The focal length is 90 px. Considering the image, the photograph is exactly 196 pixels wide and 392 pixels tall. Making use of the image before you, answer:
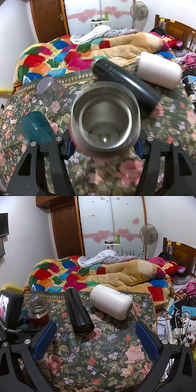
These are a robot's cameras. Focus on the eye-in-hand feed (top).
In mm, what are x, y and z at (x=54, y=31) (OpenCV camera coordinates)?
(-1207, -1756, 1797)

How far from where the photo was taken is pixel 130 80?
18.6 centimetres

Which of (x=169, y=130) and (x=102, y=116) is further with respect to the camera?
(x=169, y=130)

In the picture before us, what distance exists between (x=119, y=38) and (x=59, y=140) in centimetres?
69.3

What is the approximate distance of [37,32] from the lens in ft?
5.377

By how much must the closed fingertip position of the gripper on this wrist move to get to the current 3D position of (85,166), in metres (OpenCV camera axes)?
(-0.037, 0.104, 0.016)

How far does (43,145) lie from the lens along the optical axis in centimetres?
6.9

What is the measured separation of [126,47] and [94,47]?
0.756ft

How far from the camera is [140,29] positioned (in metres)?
1.459

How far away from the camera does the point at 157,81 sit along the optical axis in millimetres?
215

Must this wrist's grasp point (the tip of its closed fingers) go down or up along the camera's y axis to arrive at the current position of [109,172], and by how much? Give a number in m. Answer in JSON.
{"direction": "down", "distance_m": 0.111}

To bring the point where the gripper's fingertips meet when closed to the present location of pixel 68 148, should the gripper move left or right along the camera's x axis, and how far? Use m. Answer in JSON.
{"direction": "left", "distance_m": 0.036}

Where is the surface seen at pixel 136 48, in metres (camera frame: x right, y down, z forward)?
(0.249, -0.321, 0.505)

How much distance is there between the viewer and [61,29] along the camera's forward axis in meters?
1.826

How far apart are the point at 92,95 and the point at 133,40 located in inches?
24.79

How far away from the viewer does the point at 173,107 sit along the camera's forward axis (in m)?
0.193

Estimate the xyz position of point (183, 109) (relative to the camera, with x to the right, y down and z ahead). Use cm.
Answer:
(24.7, 3.5, 18.3)

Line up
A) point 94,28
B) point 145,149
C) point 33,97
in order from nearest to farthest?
point 145,149 < point 33,97 < point 94,28

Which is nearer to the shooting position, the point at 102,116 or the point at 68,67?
the point at 102,116

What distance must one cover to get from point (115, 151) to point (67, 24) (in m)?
2.112

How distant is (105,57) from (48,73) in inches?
13.86

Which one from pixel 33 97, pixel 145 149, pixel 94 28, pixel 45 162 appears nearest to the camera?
pixel 145 149

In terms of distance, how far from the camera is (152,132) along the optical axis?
169 millimetres

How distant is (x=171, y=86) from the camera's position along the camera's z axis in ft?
0.652

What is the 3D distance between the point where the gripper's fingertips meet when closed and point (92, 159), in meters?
0.095

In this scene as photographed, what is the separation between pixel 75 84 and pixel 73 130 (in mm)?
219

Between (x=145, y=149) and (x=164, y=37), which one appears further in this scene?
(x=164, y=37)
